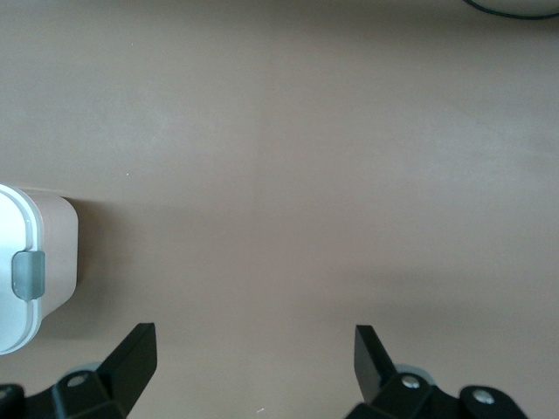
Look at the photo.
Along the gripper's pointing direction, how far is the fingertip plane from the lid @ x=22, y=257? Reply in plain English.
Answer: The lid @ x=22, y=257 is 28.0 cm ahead.
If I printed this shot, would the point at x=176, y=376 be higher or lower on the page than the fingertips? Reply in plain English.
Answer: In the shot, the point at x=176, y=376 appears lower than the fingertips.
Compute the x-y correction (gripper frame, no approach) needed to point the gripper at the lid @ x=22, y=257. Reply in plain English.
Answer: The gripper should go 33.0 cm left and 3.4 cm down.
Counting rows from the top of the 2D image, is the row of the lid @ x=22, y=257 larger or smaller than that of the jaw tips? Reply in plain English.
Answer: The row number is smaller for the lid @ x=22, y=257.
